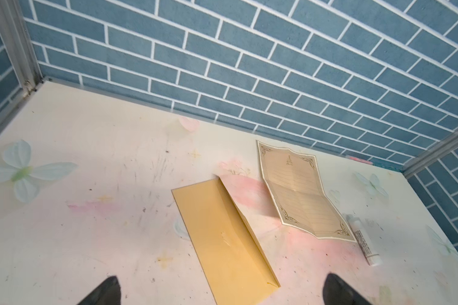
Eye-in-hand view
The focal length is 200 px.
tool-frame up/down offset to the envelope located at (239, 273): Down by 217 millimetres.
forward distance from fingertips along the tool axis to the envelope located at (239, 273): 170 millimetres.
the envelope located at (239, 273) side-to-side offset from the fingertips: Right by 35 millimetres.
